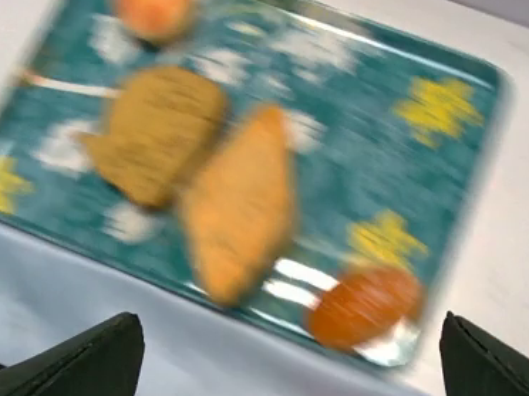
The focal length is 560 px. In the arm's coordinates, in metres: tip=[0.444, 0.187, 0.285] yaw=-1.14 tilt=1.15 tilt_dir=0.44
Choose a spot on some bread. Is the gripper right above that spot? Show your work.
Bread: pixel (236, 210)
Going straight down, the gripper lands at: (312, 383)
Error right in the image ≈ -0.052 m
Error up in the image ≈ 0.112 m
Image right, in the arm's axes = (cos(yaw), sin(yaw)) = (cos(-1.14), sin(-1.14)) = (0.418, -0.909)
Image up, in the arm's axes = (-sin(yaw), cos(yaw)) = (0.909, 0.418)
Move = error right · image right + error up · image up = -0.052 · (0.418, -0.909) + 0.112 · (0.909, 0.418) = (0.080, 0.094) m
Target = tip + move = (0.444, 0.187) + (0.080, 0.094) = (0.524, 0.281) m
Distance to move = √(0.080² + 0.094²) = 0.123 m
Lined up (within 0.02 m)? 0.123 ≥ 0.02, so no
